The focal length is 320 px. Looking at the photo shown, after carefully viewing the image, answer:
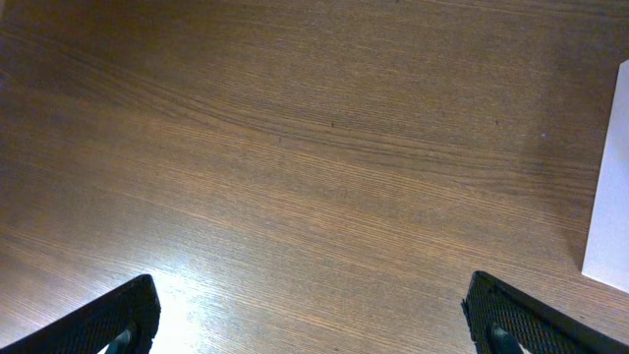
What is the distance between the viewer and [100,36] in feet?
1.328

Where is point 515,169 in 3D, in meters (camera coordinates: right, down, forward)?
(0.185, -0.007, 0.293)

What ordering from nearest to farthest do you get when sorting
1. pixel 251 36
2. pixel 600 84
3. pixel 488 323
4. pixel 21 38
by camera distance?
pixel 488 323
pixel 600 84
pixel 251 36
pixel 21 38

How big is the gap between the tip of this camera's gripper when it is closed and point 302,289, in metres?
0.247

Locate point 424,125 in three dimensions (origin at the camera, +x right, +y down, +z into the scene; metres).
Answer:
(0.106, -0.051, 0.313)

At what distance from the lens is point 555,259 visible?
281 millimetres

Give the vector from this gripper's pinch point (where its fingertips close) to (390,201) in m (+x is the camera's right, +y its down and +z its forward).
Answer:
(0.075, -0.011, 0.220)

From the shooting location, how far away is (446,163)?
0.306 metres

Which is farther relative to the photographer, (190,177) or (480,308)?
(190,177)

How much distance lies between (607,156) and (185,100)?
0.424 m

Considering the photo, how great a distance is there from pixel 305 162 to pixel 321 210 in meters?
0.053

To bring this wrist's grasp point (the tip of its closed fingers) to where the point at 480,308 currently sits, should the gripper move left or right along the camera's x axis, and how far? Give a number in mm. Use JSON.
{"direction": "right", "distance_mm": 47}

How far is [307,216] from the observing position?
1.089ft

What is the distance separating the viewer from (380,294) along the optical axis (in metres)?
0.311

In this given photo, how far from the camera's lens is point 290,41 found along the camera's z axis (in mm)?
349

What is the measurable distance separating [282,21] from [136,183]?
255 millimetres

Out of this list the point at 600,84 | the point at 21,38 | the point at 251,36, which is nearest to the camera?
the point at 600,84

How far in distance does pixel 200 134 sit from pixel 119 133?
0.365ft

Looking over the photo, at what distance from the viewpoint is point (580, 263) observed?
0.277 meters

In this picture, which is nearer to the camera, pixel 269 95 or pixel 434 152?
pixel 434 152

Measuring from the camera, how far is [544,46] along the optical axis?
294 millimetres

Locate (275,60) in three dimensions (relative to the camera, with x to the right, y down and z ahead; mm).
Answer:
(-44, -129, 351)

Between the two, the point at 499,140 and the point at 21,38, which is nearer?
the point at 499,140

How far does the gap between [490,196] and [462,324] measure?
0.399ft

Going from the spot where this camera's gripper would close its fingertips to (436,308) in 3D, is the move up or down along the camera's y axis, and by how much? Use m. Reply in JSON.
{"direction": "down", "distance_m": 0.090}

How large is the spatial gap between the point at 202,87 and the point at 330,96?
0.151m

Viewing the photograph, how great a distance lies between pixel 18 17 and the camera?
0.437 meters
